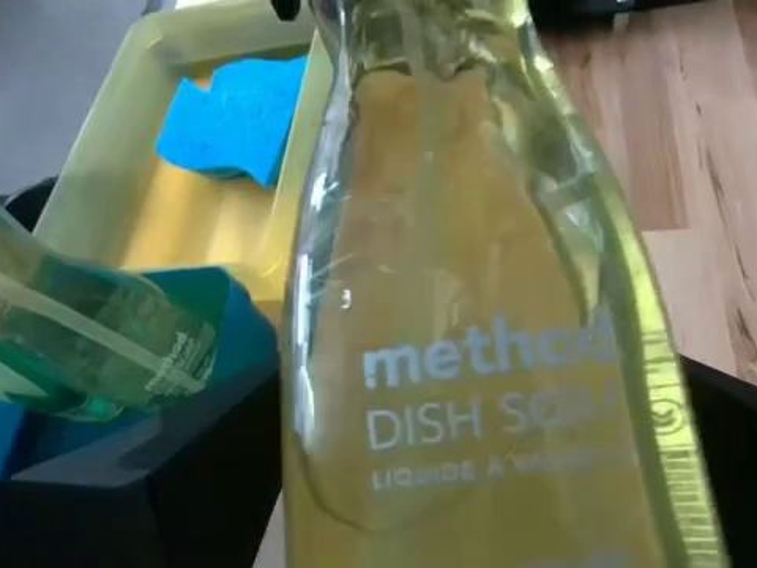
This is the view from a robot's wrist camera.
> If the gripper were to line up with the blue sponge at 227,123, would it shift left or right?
left
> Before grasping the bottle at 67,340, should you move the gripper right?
nope
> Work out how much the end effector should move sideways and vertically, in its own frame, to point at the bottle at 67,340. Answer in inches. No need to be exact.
7 left and 2 down
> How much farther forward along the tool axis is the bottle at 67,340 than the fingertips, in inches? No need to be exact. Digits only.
4
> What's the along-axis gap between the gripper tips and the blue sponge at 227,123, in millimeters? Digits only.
308
